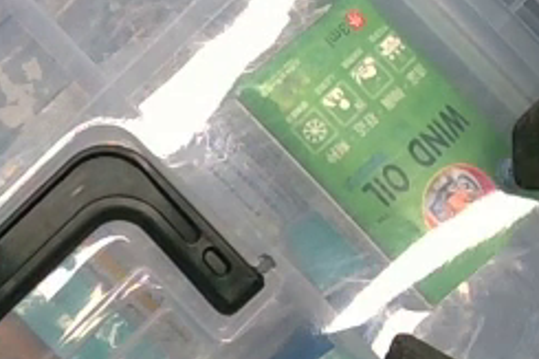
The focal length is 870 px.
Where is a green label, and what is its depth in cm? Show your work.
Location: (348, 95)
Endpoints: (298, 40), (458, 210)
Apparent size = √((458 - 298)² + (210 - 40)²) = 233 px
Physical size ≈ 4.4 cm
Depth = focal length · physical size / apparent size = 870 · 4.4 / 233 = 16.4 cm
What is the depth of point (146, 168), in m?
0.153
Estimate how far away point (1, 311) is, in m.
0.153
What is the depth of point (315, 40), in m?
0.161
